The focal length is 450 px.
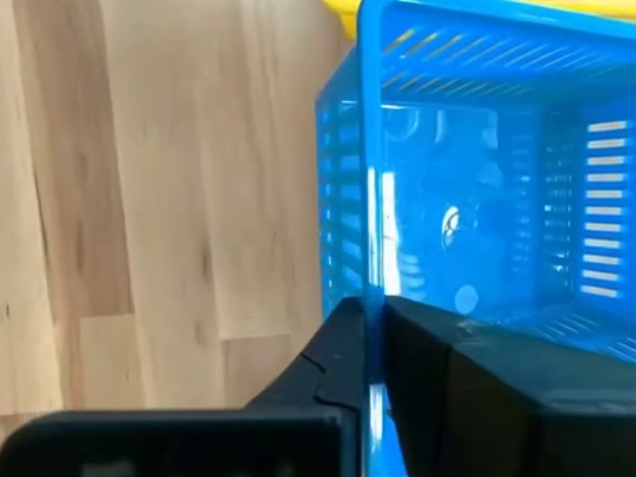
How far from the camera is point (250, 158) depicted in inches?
9.42

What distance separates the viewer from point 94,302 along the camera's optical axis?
24.2 cm

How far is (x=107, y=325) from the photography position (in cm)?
24.3

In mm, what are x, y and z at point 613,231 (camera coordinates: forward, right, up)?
(207, 139, 3)

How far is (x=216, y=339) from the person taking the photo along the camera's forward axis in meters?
0.246

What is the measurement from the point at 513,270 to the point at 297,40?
0.537 feet

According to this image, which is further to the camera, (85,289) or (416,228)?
(85,289)

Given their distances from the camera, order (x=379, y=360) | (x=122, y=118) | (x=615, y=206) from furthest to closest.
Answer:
(x=122, y=118) > (x=615, y=206) > (x=379, y=360)

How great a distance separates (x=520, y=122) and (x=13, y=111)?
0.847 ft

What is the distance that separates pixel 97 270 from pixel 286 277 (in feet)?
0.330

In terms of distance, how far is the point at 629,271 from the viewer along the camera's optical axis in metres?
0.200

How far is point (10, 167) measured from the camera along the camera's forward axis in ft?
0.773

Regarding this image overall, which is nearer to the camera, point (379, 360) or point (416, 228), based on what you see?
point (379, 360)

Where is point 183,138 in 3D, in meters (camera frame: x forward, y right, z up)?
(0.237, -0.071, 0.052)

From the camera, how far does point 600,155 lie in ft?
0.689

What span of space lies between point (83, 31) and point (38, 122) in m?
0.052

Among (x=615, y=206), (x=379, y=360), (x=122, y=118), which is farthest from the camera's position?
(x=122, y=118)

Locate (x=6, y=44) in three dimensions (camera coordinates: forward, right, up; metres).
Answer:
(0.231, -0.159, 0.099)

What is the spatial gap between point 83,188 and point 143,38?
0.084 m

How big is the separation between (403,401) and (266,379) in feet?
0.597

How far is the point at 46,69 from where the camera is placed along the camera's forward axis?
0.763 ft

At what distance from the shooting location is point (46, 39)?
0.232 metres

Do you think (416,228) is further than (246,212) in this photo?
No
